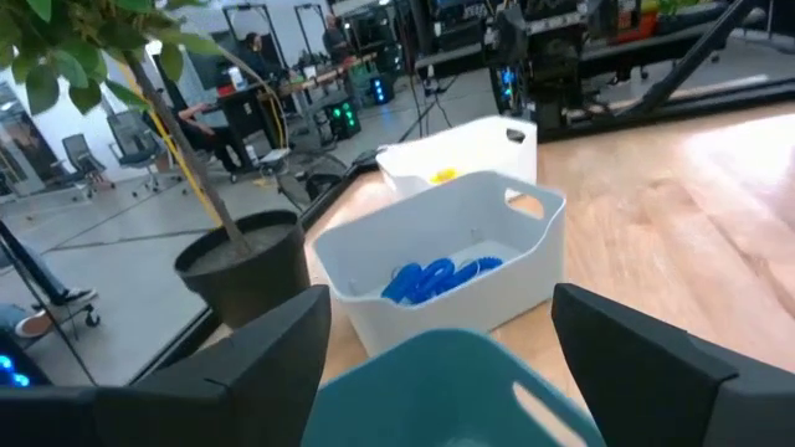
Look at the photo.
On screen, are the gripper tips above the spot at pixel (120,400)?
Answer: Yes
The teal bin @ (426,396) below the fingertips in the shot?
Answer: Yes
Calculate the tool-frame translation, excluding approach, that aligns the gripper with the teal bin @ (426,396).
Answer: 0.4 centimetres to the right / 11.4 centimetres down
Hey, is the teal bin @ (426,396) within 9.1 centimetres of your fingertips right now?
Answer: No
